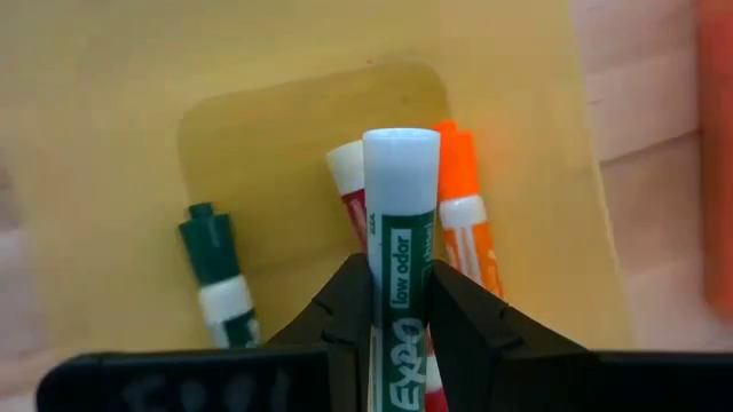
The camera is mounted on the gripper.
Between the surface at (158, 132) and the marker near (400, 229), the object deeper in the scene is the surface at (158, 132).
